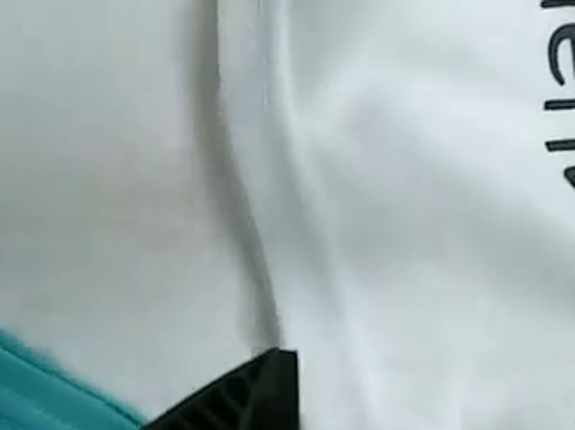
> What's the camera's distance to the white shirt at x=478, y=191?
17.1 cm
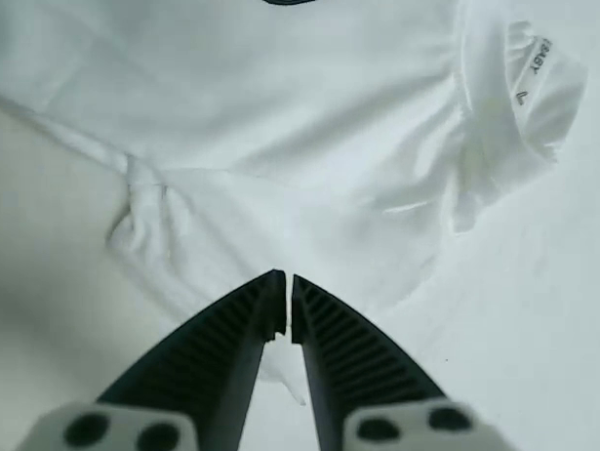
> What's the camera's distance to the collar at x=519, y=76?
20.1 cm
